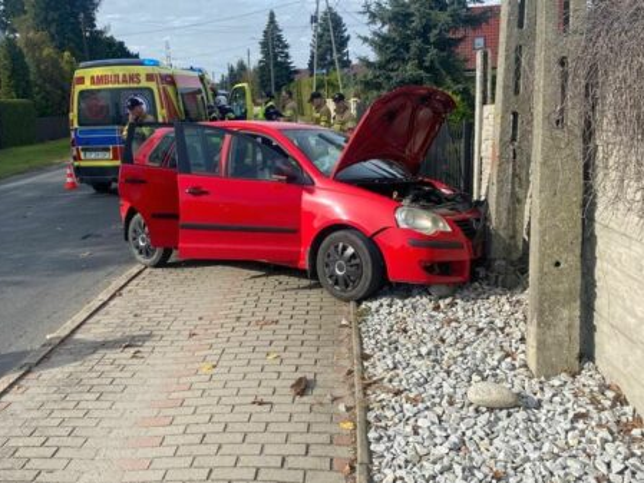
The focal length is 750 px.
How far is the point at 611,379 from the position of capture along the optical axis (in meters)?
4.49

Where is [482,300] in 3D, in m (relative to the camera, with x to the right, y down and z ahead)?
(1.35, 0.49, 6.38)

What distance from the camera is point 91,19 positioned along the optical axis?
70926mm

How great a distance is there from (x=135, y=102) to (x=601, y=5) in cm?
908

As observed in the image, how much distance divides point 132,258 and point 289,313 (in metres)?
3.50

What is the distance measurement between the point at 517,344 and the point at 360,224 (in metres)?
1.76

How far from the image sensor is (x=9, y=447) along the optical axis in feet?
13.6

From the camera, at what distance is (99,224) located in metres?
11.9

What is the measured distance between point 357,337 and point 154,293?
259 cm

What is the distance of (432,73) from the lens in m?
22.2

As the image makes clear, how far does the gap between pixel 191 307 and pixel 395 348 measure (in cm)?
218

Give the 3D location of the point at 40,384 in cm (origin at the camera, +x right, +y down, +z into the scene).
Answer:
(-193, 99, 506)

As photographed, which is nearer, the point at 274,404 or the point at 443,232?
the point at 274,404

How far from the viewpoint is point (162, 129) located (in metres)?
8.18

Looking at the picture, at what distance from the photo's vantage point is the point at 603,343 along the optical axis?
15.1 ft

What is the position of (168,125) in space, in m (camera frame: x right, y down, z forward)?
(-1.64, -1.24, 7.91)

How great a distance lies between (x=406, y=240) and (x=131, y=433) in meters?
2.91

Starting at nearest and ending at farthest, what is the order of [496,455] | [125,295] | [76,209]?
[496,455] < [125,295] < [76,209]

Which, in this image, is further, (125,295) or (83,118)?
(83,118)

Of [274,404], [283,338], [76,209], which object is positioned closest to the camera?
[274,404]

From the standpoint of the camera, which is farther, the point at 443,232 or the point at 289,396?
the point at 443,232

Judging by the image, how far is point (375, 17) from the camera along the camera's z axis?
22.1 m

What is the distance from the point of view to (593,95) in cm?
383
